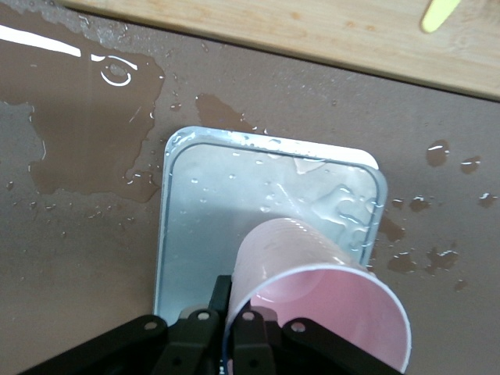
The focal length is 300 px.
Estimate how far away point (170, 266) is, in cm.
20.0
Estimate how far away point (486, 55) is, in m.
0.202
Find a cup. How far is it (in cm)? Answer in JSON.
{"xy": [322, 287], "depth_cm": 19.7}
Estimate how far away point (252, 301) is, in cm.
20.1
